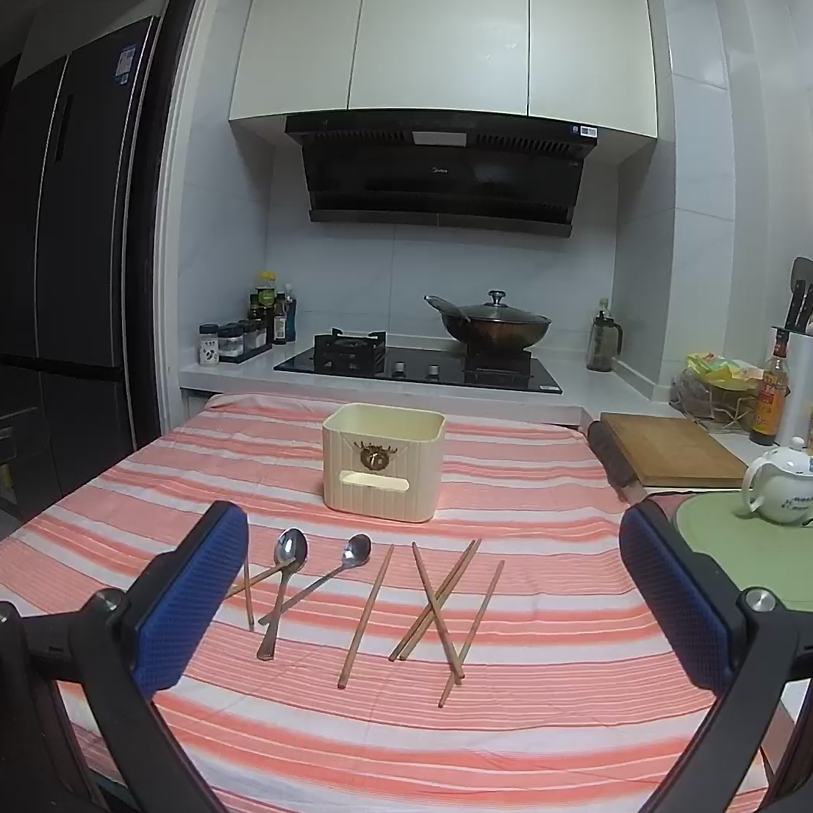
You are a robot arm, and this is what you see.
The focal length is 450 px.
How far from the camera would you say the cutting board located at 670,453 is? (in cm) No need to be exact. 68 centimeters
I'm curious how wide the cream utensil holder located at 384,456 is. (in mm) 162 millimeters
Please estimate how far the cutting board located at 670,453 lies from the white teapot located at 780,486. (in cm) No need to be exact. 25 centimeters
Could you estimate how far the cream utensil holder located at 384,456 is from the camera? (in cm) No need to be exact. 59 centimeters
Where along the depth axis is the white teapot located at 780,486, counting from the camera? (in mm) 433 millimeters
